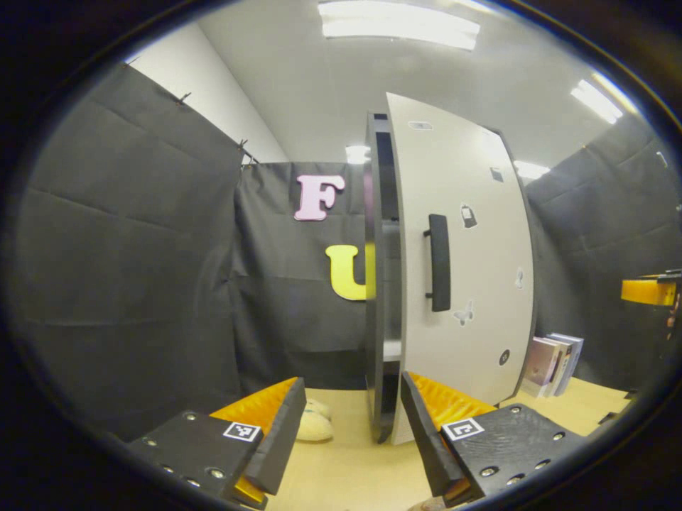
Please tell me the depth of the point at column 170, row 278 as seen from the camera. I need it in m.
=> 0.722
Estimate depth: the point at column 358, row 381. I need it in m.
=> 0.974
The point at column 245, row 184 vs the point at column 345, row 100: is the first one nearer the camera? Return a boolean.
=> true
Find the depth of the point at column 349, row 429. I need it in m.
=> 0.504
